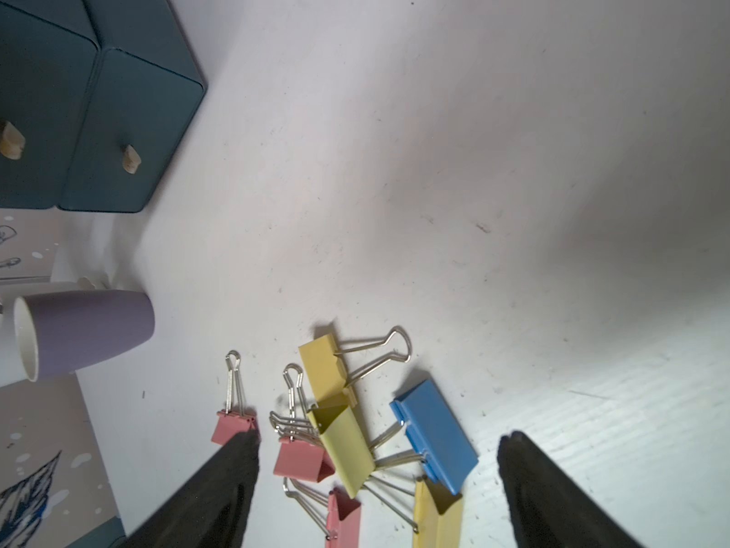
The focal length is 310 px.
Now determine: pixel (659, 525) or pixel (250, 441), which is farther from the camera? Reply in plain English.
Pixel (659, 525) sits farther back.
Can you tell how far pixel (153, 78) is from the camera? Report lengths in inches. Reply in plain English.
10.0 inches or so.
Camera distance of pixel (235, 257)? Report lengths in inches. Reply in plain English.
About 11.3 inches from the camera.
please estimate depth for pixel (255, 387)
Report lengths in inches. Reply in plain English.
The camera is 11.3 inches from pixel (255, 387).
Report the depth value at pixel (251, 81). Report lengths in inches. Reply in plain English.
I'd estimate 10.0 inches.
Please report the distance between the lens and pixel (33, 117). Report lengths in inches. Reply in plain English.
Looks like 9.3 inches.
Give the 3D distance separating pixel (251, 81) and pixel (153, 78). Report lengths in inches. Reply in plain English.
3.1 inches or so.
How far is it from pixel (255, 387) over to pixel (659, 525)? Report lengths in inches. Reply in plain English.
roughly 11.0 inches
